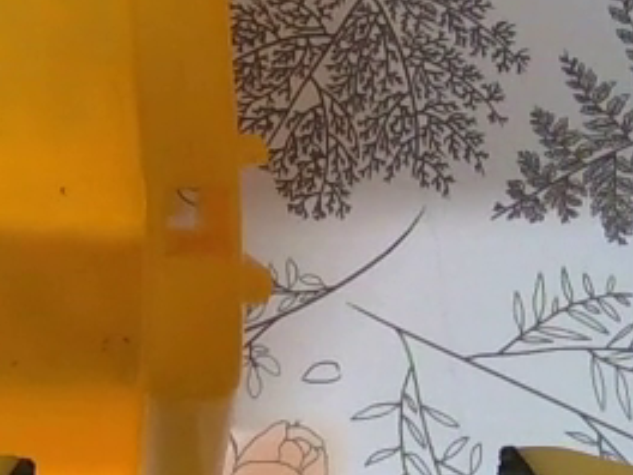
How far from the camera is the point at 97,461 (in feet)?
0.444

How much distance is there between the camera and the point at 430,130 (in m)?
0.177

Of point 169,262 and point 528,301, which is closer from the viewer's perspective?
point 169,262

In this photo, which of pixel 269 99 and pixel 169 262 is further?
pixel 269 99

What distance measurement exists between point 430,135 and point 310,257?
3.2 centimetres

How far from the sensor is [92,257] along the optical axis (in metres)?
0.168

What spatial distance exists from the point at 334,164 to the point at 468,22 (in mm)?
37

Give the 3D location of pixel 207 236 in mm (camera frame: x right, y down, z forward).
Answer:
(-12, 0, 102)

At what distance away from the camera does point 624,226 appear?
18.3 centimetres

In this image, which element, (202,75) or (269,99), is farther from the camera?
(269,99)

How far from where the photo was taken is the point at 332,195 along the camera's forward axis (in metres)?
0.175

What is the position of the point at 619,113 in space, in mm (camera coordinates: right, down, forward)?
(58, -24, 182)

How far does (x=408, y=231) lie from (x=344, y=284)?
0.016m

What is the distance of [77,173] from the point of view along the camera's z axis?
0.167m

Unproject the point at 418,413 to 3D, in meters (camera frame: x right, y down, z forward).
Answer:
(0.019, 0.032, 0.179)

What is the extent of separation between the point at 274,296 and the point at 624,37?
84 millimetres

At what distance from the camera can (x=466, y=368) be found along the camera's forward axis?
0.180m

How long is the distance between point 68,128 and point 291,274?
0.160ft

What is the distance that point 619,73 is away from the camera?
181 millimetres

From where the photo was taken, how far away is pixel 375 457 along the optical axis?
17.8 centimetres
